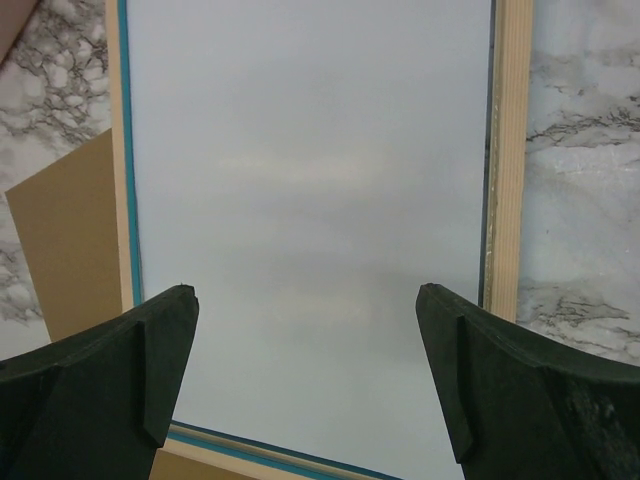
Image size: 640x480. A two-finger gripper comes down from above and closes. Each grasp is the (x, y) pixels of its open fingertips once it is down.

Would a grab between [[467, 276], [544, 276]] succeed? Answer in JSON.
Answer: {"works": true}

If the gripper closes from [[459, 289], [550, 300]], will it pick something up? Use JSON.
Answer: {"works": true}

